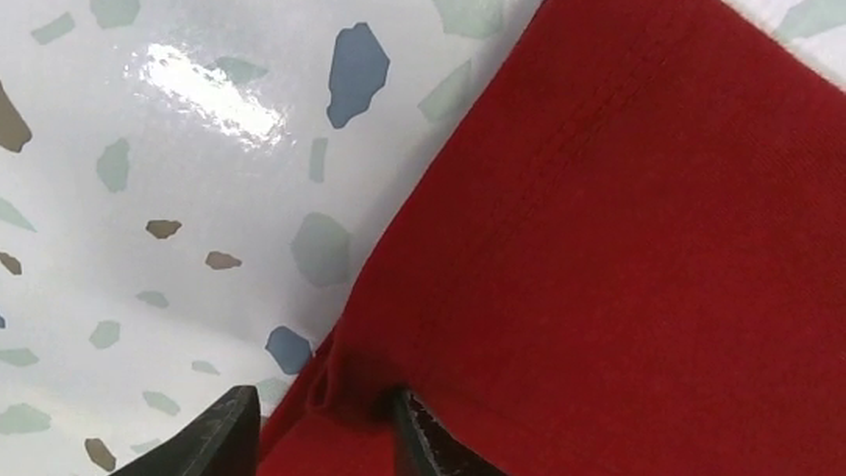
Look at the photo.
Is the red cloth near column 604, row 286 positioned to the left or right of the gripper in this frame? Tell me briefly.
It's right for the red cloth.
the depth at the red cloth, in mm? Tell me briefly.
144 mm from the camera.
